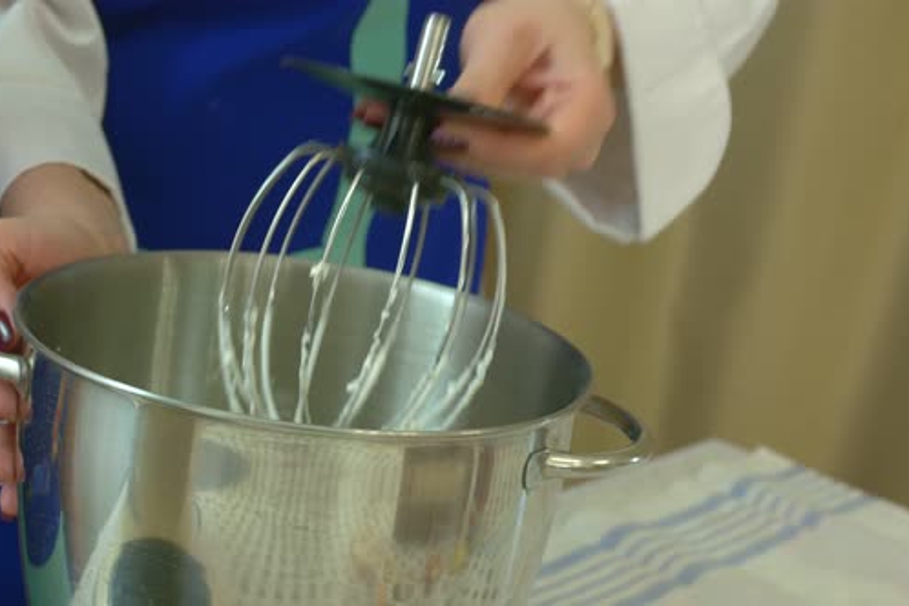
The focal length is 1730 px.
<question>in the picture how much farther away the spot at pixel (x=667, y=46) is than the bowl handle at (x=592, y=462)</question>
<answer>28.3cm</answer>
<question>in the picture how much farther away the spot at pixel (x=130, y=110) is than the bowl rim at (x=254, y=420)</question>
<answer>40.4cm</answer>
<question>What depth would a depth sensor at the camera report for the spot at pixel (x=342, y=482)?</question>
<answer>60.8cm</answer>
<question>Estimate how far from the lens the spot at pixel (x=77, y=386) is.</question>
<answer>62.4cm</answer>
